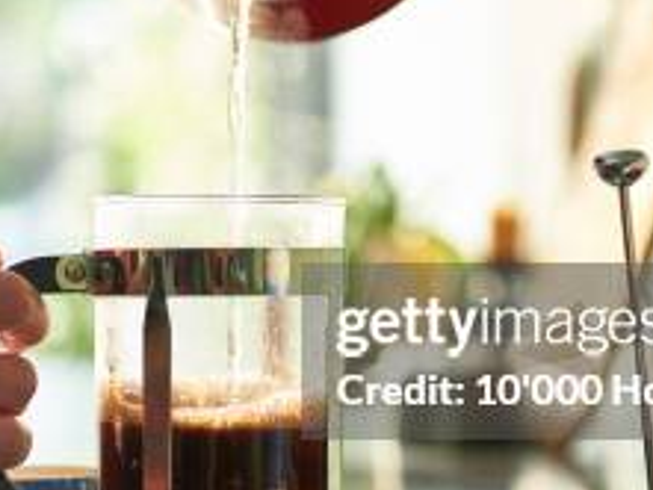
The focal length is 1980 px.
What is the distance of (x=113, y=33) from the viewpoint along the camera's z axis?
6128 mm

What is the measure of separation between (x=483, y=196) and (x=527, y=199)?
0.59 ft

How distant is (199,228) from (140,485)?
0.11 meters

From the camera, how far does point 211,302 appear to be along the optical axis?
808 millimetres

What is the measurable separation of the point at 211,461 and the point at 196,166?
4784 millimetres

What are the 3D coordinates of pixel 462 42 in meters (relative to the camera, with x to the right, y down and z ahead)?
(0.22, -0.33, 3.20)

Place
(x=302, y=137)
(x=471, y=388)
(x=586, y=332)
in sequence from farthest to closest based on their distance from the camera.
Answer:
(x=302, y=137) > (x=471, y=388) > (x=586, y=332)

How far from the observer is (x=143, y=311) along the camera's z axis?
31.6 inches

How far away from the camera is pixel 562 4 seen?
9.27 feet

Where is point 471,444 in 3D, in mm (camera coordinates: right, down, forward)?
(140, 194, 1966)

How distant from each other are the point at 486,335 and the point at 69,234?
4.49 metres

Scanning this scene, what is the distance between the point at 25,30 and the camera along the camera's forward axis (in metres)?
7.36

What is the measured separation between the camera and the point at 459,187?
322 cm

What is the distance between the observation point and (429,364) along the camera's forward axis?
1367 millimetres

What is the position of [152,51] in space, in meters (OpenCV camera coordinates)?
(-0.53, -0.59, 6.00)

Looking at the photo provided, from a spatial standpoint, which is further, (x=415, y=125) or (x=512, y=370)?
(x=415, y=125)

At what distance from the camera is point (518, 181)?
3068mm

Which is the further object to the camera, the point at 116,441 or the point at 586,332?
the point at 586,332

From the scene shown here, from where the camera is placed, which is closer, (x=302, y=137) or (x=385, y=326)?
(x=385, y=326)

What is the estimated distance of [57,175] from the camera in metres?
6.87

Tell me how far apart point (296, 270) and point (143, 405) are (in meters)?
0.09

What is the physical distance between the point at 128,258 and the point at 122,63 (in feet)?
17.5

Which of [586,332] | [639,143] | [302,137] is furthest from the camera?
[302,137]
